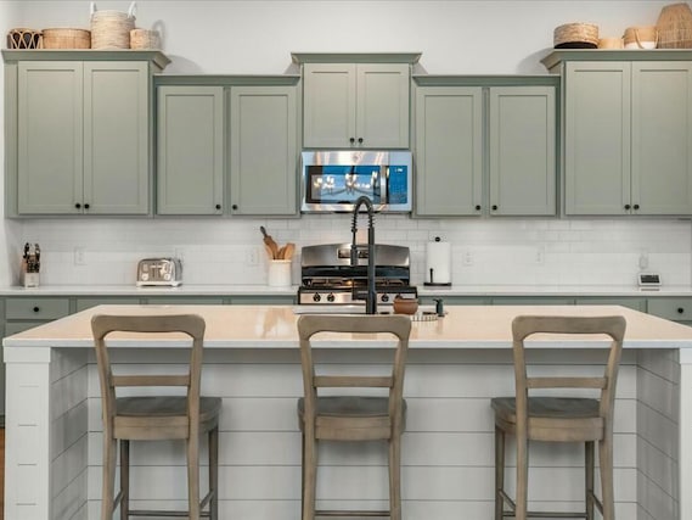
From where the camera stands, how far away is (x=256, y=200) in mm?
5226

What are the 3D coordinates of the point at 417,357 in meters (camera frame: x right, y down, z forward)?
(0.29, 0.39, 2.97)

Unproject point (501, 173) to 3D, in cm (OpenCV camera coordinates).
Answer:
(110, -61, 521)

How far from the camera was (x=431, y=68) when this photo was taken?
5575mm

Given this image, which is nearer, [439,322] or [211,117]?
[439,322]

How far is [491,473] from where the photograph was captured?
9.84ft

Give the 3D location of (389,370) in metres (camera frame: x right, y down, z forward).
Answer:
(0.18, 0.45, 2.98)

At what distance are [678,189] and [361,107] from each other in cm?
230

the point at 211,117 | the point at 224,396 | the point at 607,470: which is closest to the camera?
the point at 607,470

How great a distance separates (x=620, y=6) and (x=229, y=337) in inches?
174

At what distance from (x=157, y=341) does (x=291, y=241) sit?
3013 mm

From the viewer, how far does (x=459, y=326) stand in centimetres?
294

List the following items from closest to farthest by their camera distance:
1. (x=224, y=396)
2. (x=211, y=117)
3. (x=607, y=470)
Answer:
(x=607, y=470)
(x=224, y=396)
(x=211, y=117)

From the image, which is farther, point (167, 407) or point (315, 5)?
point (315, 5)

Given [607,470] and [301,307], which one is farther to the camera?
[301,307]

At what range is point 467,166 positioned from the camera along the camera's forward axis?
521 cm

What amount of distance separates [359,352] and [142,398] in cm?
85

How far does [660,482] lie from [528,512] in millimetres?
515

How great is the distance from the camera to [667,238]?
18.3 feet

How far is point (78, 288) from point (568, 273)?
362cm

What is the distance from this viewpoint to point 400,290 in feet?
14.1

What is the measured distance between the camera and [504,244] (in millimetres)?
5610

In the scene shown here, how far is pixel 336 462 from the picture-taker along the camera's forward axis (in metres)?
2.99
